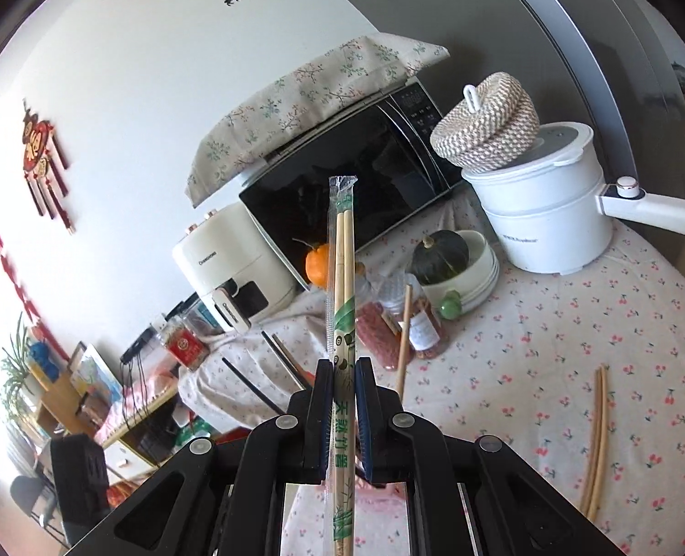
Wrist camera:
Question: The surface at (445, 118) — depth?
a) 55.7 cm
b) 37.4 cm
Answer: b

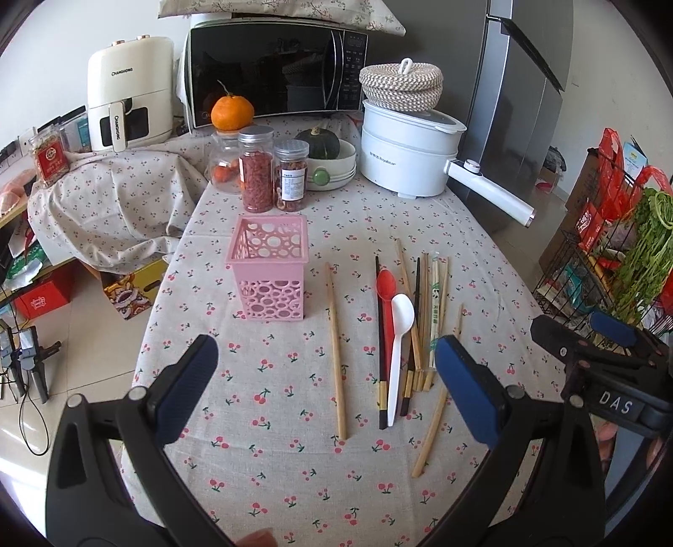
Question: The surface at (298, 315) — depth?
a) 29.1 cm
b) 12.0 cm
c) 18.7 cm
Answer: a

